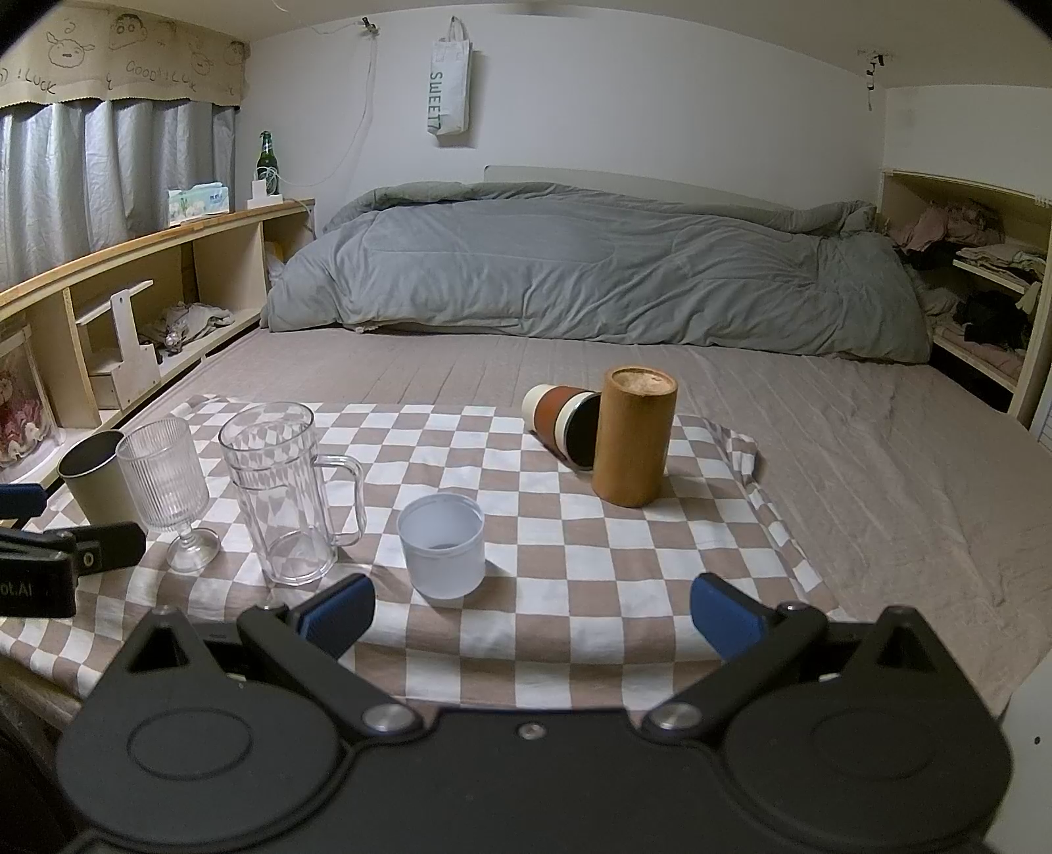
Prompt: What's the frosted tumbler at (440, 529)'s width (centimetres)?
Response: 5.9 centimetres

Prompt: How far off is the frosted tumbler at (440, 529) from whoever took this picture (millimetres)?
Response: 377 millimetres

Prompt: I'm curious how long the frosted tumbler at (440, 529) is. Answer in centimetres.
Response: 8.4 centimetres

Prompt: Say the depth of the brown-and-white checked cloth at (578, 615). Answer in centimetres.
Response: 34.9 centimetres

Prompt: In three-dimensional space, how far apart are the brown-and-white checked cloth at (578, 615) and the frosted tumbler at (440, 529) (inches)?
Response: 5.0 inches

